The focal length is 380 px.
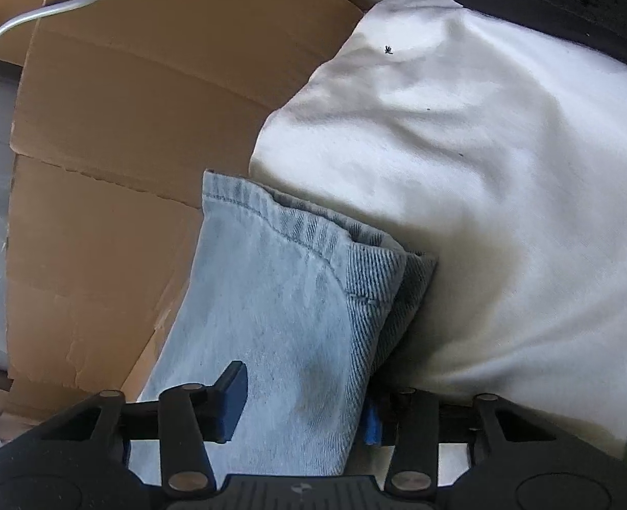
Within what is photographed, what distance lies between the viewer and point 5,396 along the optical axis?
50.3 cm

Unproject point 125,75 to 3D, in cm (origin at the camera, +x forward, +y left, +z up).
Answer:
(22.5, 13.2, 13.1)

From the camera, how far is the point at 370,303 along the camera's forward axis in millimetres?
113

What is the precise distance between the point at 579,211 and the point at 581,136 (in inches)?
0.98

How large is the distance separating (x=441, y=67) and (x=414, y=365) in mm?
123

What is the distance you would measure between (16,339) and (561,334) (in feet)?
2.07

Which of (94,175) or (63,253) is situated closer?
(94,175)

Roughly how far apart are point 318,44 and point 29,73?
21.5cm

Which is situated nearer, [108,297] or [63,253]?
[63,253]

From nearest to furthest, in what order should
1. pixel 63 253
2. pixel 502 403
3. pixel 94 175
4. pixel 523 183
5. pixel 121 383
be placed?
pixel 502 403 → pixel 523 183 → pixel 94 175 → pixel 63 253 → pixel 121 383

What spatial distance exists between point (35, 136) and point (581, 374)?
1.183ft

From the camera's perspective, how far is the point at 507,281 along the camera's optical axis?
0.10 metres

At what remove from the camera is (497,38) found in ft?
0.39

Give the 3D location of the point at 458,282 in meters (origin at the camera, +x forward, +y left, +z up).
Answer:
(0.118, -0.048, -0.008)

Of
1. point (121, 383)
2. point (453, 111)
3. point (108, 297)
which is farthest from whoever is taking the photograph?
point (121, 383)

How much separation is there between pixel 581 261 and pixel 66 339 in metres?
0.58

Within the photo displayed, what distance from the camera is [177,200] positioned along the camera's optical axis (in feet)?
1.05

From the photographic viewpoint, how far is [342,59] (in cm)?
20.2

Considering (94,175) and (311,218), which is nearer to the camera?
(311,218)

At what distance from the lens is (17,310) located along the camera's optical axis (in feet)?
1.28

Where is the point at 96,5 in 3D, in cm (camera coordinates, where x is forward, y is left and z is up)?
(17.8, 13.9, 16.7)

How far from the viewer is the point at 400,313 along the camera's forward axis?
11.7 centimetres

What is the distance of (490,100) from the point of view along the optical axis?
0.12 meters
